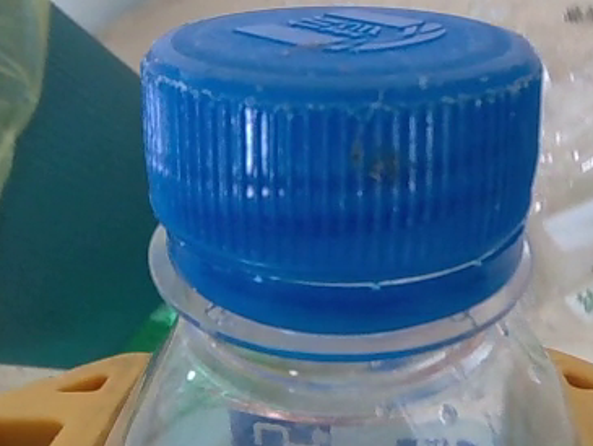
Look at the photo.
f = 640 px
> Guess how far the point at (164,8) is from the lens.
67.2 centimeters
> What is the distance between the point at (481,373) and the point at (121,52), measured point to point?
67.9 centimeters
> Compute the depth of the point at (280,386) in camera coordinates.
7.1 centimeters
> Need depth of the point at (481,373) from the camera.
7.5 centimeters
